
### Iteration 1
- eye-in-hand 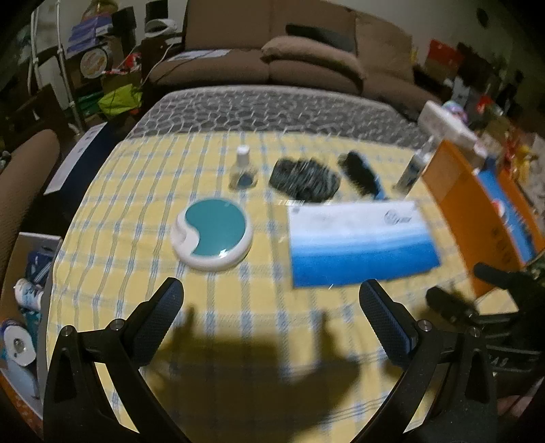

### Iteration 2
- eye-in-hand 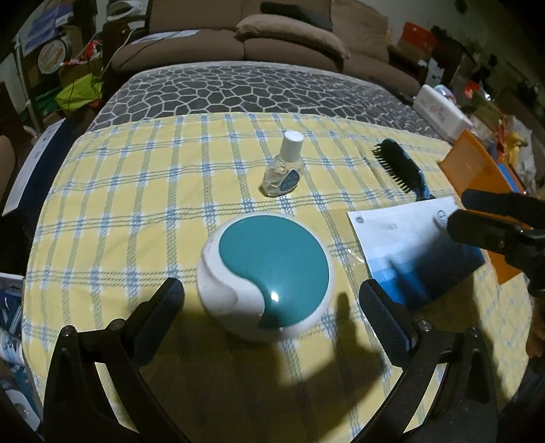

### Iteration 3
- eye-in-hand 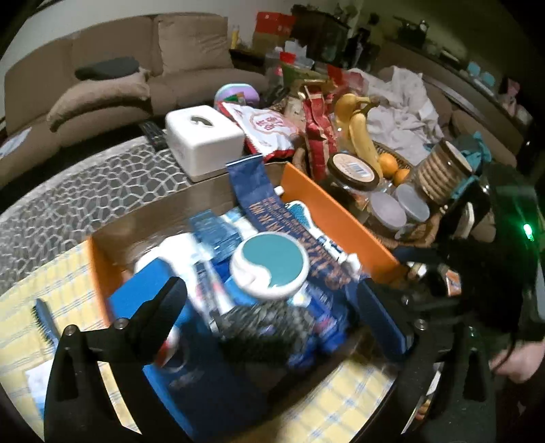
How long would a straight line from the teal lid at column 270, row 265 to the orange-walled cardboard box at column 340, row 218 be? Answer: 12.9 cm.
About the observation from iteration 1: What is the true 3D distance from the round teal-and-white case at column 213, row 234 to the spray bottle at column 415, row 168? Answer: 26.0 cm.
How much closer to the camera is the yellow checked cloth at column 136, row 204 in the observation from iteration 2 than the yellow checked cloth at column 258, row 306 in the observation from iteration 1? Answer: 2.3 cm.
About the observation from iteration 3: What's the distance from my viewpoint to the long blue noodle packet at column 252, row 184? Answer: 29.2 cm.
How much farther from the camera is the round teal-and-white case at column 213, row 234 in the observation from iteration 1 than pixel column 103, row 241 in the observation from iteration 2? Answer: 6.2 cm.
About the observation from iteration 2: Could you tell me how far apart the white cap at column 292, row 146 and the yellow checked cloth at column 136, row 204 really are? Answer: 12.5 cm.
